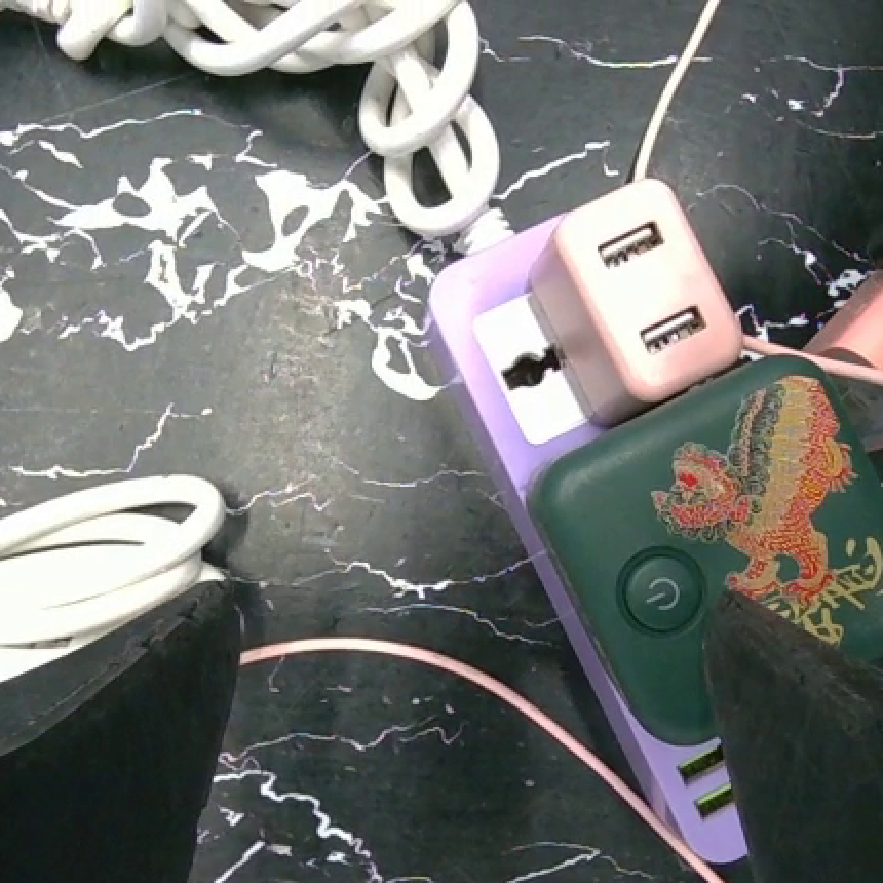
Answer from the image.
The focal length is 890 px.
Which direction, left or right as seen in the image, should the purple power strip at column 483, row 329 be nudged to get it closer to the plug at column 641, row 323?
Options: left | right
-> right
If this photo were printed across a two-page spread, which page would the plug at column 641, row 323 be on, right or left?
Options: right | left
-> right
